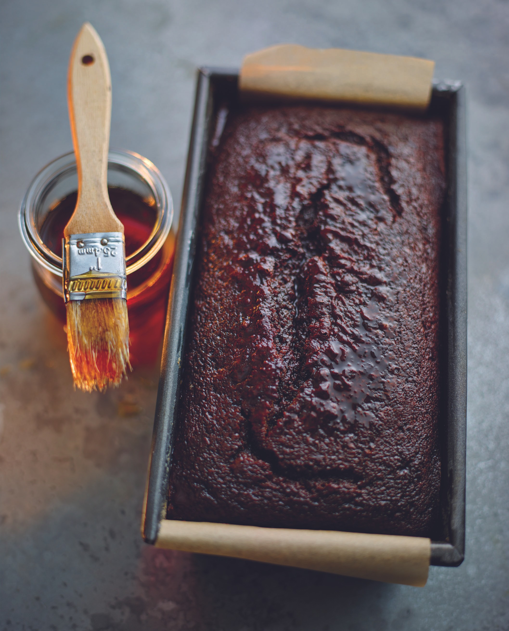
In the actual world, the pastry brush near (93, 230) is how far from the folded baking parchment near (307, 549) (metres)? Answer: 0.155m
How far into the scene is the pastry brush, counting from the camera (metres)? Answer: 0.274m
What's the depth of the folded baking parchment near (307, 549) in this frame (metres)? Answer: 0.260m
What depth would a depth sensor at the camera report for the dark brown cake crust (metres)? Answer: 0.277m
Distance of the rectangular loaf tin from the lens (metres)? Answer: 0.284m
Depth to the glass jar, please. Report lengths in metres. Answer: 0.286m
